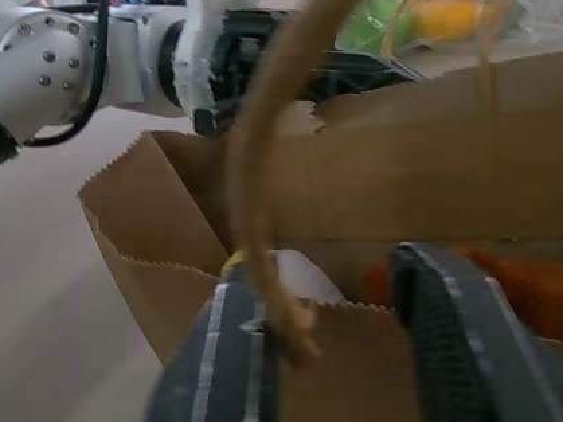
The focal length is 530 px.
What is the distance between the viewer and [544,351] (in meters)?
0.065

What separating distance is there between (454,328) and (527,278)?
15.8 centimetres

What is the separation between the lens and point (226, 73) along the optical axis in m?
0.254

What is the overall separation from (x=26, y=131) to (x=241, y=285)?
23.5 cm

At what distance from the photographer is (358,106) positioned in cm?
22.9

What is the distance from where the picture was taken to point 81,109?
28.9cm

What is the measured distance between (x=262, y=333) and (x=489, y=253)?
18.8 cm

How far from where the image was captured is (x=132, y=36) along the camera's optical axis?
0.920ft

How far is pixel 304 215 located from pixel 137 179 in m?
0.085

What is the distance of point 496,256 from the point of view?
0.238 meters

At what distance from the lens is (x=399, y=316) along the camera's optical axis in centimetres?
9.5

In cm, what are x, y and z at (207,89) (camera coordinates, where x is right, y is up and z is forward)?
(-3.5, 5.8, 25.6)

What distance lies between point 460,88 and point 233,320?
173mm

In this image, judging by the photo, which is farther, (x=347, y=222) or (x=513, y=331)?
(x=347, y=222)

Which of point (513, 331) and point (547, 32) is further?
point (547, 32)

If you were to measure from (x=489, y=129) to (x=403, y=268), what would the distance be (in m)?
0.149

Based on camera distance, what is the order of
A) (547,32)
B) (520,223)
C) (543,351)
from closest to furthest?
(543,351), (520,223), (547,32)

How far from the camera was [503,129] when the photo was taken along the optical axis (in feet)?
0.705

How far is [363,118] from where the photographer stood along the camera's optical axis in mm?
230

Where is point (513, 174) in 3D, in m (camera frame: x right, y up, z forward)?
(0.098, 0.016, 0.223)

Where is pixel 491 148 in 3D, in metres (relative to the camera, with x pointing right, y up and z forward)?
(0.088, 0.026, 0.221)

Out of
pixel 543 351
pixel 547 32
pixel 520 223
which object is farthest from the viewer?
pixel 547 32
